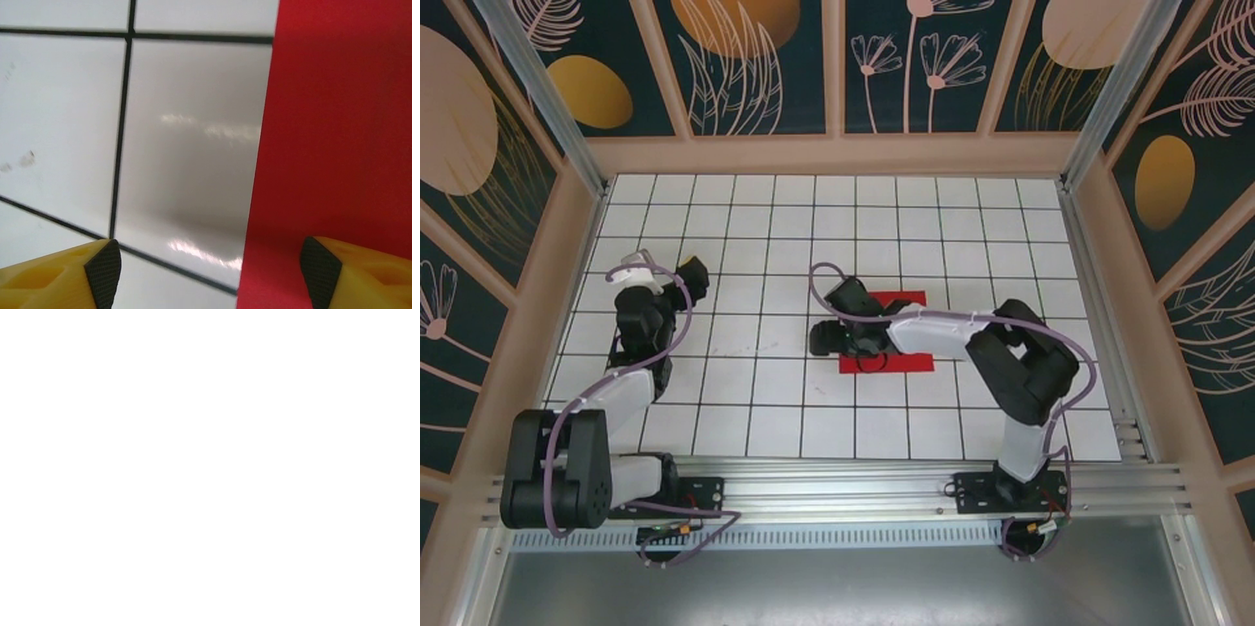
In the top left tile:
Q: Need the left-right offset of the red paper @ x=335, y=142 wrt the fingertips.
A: 42 mm right
